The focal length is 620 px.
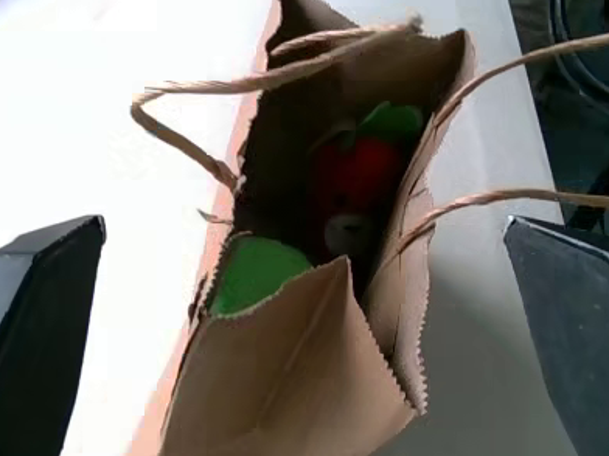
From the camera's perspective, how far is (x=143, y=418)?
0.257 metres

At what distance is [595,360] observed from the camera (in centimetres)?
8.1

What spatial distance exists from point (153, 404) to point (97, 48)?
1.090 ft

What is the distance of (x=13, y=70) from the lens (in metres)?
0.446

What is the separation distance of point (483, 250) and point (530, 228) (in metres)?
0.282

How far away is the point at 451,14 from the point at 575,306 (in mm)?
588

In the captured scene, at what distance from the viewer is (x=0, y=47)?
0.465 meters

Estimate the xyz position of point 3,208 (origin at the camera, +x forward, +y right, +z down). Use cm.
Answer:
(34.5, -17.7, -1.1)

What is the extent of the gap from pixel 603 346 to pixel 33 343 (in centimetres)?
6.9

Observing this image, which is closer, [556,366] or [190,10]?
[556,366]

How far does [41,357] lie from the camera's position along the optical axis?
0.237ft

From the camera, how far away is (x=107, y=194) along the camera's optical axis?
0.367m

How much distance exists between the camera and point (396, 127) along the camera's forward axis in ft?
0.830

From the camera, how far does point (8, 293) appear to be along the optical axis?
6.8cm

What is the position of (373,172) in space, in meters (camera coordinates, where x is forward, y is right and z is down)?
(0.256, 0.028, -0.022)

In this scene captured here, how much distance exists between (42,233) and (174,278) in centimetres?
25.0

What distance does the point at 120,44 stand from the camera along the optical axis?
1.617 ft

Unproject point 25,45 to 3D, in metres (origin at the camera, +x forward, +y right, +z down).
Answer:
(0.472, -0.226, -0.147)

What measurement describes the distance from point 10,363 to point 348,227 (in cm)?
20.9
